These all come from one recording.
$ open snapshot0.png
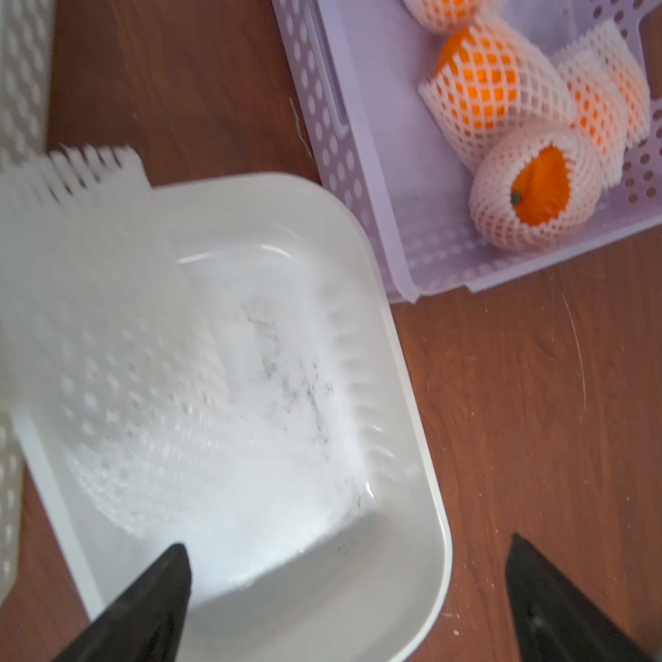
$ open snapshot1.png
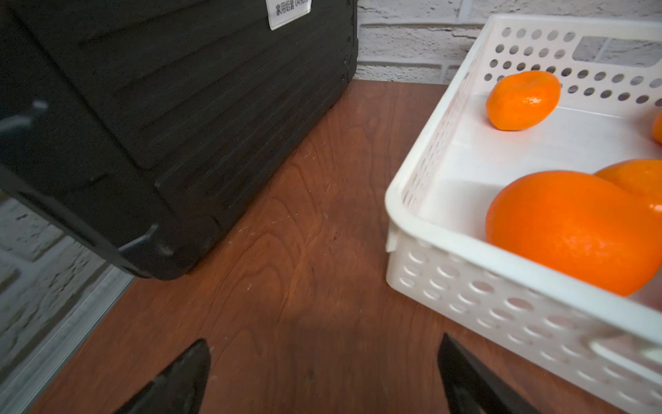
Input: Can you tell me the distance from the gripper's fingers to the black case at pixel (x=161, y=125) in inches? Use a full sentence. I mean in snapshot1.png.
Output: The gap from the gripper tips to the black case at pixel (x=161, y=125) is around 5.2 inches.
